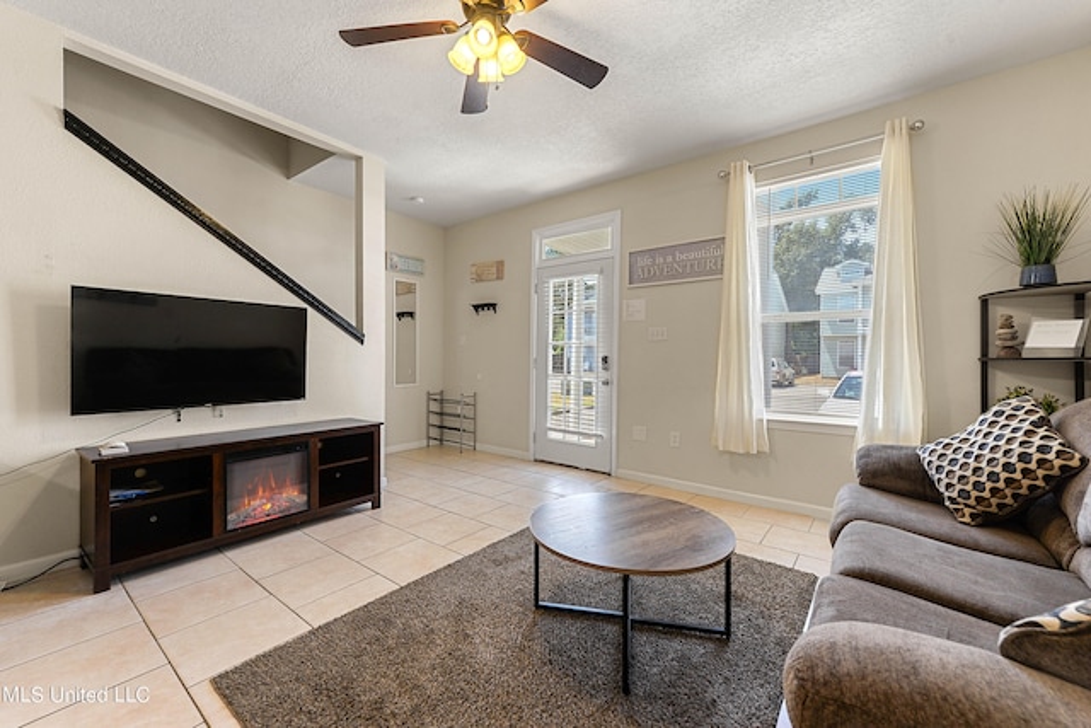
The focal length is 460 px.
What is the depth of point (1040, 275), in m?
2.26
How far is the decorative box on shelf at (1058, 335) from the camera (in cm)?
225.0
